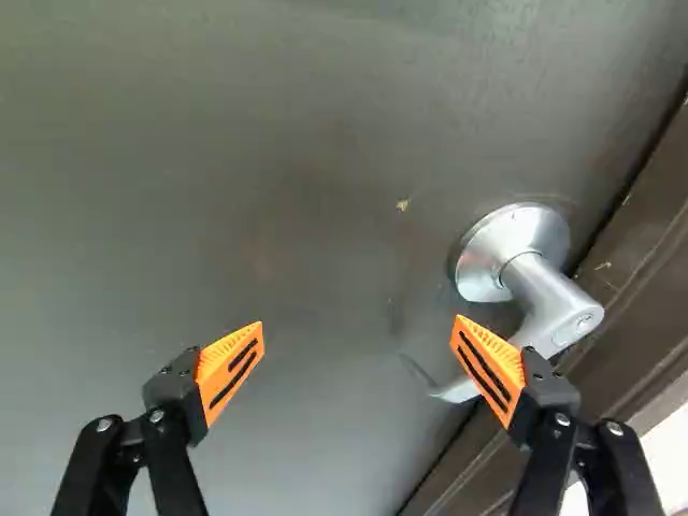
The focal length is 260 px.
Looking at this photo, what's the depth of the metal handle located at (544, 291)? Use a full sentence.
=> The metal handle located at (544, 291) has a depth from the camera of 0.154 m.
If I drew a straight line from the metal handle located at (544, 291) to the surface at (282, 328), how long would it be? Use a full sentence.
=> Going straight from the metal handle located at (544, 291) to the surface at (282, 328) covers 0.188 m.
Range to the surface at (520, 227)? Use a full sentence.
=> In this image, the depth of the surface at (520, 227) is roughly 0.174 m.
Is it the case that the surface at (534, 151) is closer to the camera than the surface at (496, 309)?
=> Yes.
